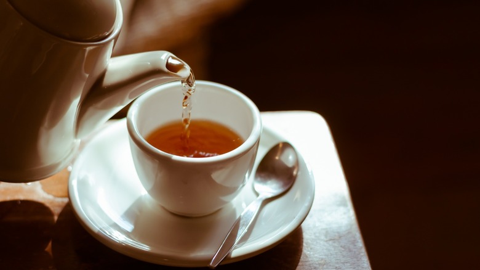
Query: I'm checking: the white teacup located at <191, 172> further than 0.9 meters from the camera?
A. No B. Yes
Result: A
